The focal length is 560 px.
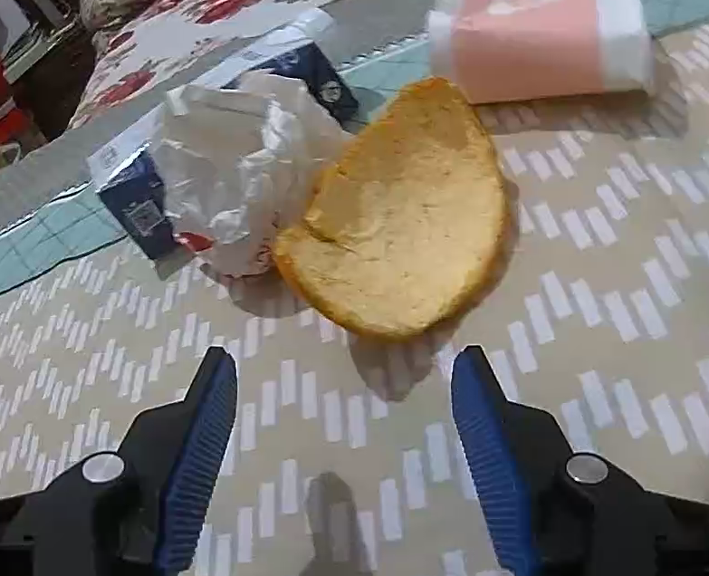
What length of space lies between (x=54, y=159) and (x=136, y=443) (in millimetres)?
420

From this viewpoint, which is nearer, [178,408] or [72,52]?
[178,408]

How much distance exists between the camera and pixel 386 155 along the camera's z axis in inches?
6.72

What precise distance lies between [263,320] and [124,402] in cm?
6.1

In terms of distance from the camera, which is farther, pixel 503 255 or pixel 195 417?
pixel 503 255

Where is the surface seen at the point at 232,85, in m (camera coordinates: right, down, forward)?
(-0.047, -0.078, 0.203)

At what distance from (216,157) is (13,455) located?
153 mm

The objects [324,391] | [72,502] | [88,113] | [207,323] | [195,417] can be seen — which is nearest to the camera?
[72,502]

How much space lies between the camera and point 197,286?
0.22m

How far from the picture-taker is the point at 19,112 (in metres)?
1.66

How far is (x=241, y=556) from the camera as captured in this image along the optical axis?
5.37 inches

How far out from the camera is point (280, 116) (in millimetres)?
166

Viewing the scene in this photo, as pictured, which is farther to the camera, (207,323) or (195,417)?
(207,323)

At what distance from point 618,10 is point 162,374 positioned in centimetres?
20.5

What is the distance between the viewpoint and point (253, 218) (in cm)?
17.1

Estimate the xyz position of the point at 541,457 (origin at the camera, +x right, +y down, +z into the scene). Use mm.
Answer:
(30, 28, 85)

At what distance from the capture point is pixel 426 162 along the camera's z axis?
174mm

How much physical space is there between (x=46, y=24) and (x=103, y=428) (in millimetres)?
2112

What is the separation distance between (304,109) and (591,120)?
0.10m

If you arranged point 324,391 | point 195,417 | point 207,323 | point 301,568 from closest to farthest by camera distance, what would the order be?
point 195,417 < point 301,568 < point 324,391 < point 207,323

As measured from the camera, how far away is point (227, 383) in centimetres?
11.7

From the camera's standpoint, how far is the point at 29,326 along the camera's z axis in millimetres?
251

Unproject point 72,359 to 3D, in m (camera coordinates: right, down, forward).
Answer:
(-0.121, 0.033, 0.219)
